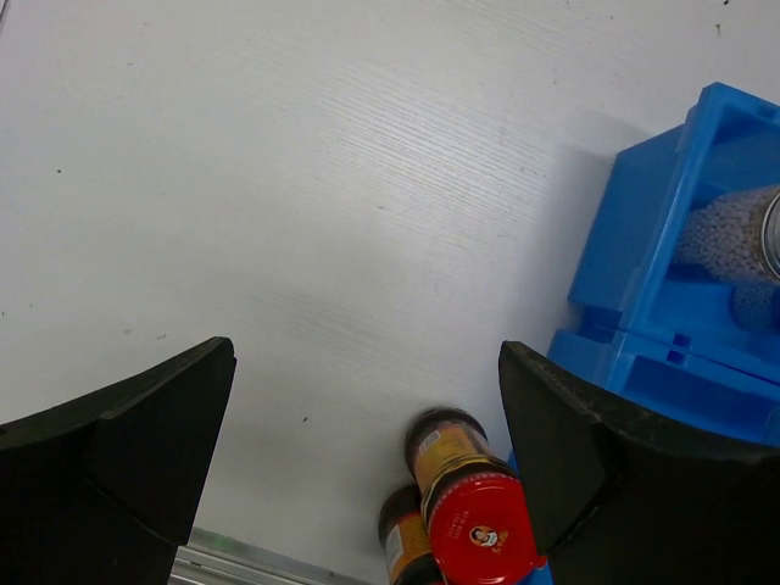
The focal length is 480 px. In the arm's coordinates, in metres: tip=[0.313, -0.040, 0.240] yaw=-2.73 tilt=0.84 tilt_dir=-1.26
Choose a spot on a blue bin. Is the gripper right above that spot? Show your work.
Blue bin: at (629, 289)
Where the gripper would land: (344, 304)
Gap right in the picture ≈ 0.171 m
Gap up in the picture ≈ 0.015 m
Picture right, in the arm's axes = (cos(yaw), sin(yaw)) = (cos(-2.73), sin(-2.73)) = (-0.916, -0.400)
Picture up, in the arm's axes = (-sin(yaw), cos(yaw)) = (0.400, -0.916)
Move = gap right * picture right + gap up * picture up = 0.171 * (-0.916, -0.400) + 0.015 * (0.400, -0.916) = (-0.151, -0.082) m
Target = tip + move = (0.313, -0.040) + (-0.151, -0.082) = (0.162, -0.122) m
Distance to move = sqrt((-0.151)^2 + (-0.082)^2) = 0.172 m
Lined up (within 0.02 m)? 0.172 >= 0.02, so no
